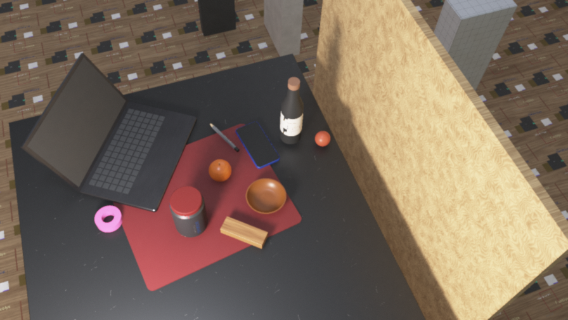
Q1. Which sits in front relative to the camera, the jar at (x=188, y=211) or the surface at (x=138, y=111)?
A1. the jar at (x=188, y=211)

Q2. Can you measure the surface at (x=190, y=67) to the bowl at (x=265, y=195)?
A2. 1.49 meters

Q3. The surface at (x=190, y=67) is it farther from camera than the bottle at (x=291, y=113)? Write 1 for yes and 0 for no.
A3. 1

